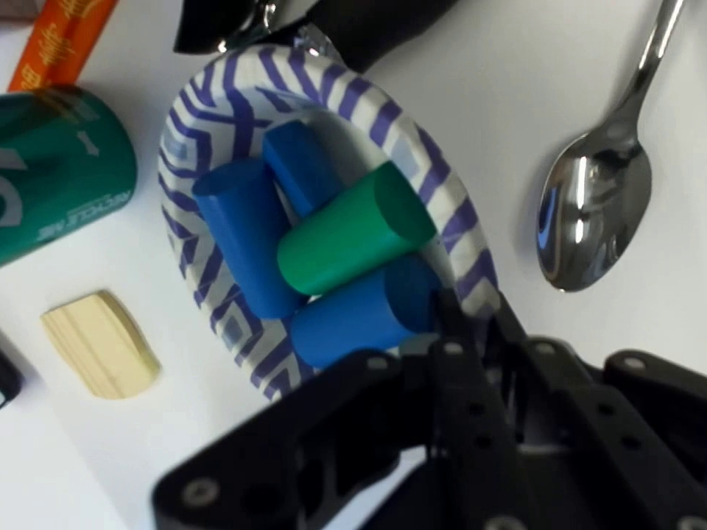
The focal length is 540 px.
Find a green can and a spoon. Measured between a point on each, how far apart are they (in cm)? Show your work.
Green can: pixel (3, 184), depth: about 20.4 cm
Spoon: pixel (596, 209), depth: about 19.5 cm
Offset in the image plane: about 22.0 cm
Depth offset = 20.4 - 19.5 = 0.9 cm
Distance = sqrt(offset in the image plane^2 + depth offset^2) = sqrt(22.0^2 + 0.9^2) = 22.0 cm
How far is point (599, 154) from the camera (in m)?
0.19
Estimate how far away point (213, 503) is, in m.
0.08
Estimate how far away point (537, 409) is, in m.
0.11
